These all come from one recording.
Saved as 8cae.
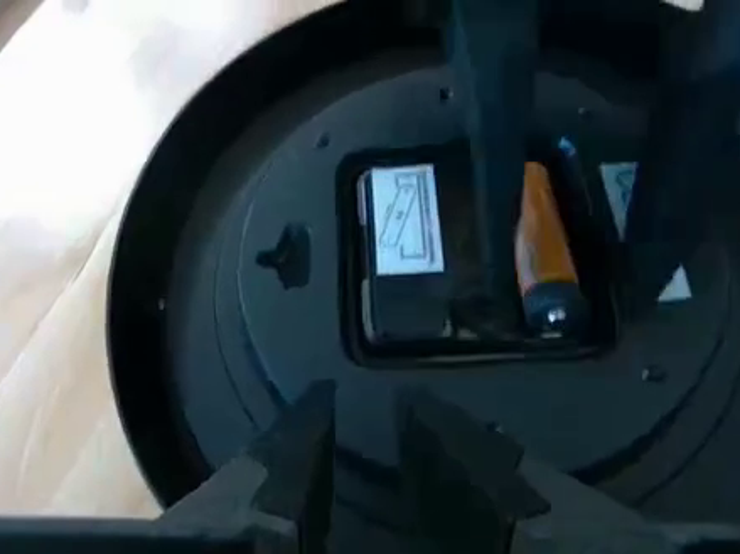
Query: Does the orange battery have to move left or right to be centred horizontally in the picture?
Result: left
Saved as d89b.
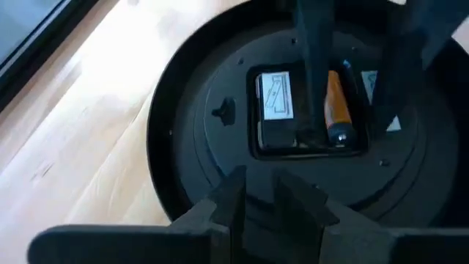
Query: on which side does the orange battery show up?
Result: right
